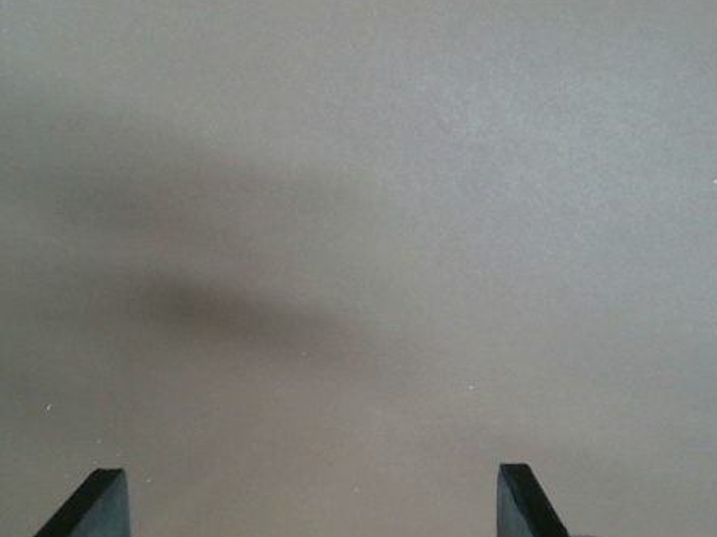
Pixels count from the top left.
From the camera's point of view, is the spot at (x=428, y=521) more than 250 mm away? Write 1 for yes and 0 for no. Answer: 1
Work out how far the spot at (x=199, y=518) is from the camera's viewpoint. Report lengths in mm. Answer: 342 mm.
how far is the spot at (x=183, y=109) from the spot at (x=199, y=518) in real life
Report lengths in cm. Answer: I get 22 cm.
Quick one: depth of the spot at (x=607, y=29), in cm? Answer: 30 cm or so.
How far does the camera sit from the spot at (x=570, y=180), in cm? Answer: Estimated at 32 cm.
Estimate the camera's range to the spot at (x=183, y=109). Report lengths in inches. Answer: Estimated at 12 in.
